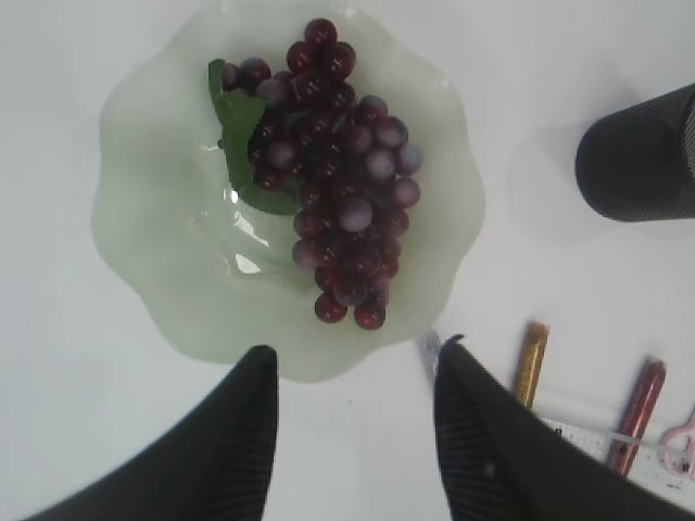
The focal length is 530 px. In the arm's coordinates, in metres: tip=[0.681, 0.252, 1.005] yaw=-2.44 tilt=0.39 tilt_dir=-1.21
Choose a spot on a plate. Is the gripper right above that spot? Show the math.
Plate: at (206, 259)
Where the gripper would land: (304, 293)
Gap right in the picture ≈ -0.061 m
Gap up in the picture ≈ 0.020 m
Picture right, in the arm's axes = (cos(yaw), sin(yaw)) = (cos(-2.44), sin(-2.44)) = (-0.764, -0.645)
Picture up, in the arm's axes = (-sin(yaw), cos(yaw)) = (0.645, -0.764)
Move = gap right * picture right + gap up * picture up = -0.061 * (-0.764, -0.645) + 0.020 * (0.645, -0.764) = (0.060, 0.024) m
New position = tip + move = (0.681, 0.252) + (0.060, 0.024) = (0.741, 0.276) m
Length of the move = sqrt(0.060^2 + 0.024^2) = 0.065 m
Lined up (within 0.02 m)? 0.065 >= 0.02, so no
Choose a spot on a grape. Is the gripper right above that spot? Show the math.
Grape: at (355, 211)
Where the gripper would land: (304, 293)
Gap right in the picture ≈ 0.021 m
Gap up in the picture ≈ 0.049 m
Picture right, in the arm's axes = (cos(yaw), sin(yaw)) = (cos(-2.44), sin(-2.44)) = (-0.764, -0.645)
Picture up, in the arm's axes = (-sin(yaw), cos(yaw)) = (0.645, -0.764)
Move = gap right * picture right + gap up * picture up = 0.021 * (-0.764, -0.645) + 0.049 * (0.645, -0.764) = (0.016, -0.051) m
New position = tip + move = (0.681, 0.252) + (0.016, -0.051) = (0.697, 0.201) m
Length of the move = sqrt(0.016^2 + (-0.051)^2) = 0.053 m
Lined up (within 0.02 m)? 0.053 >= 0.02, so no
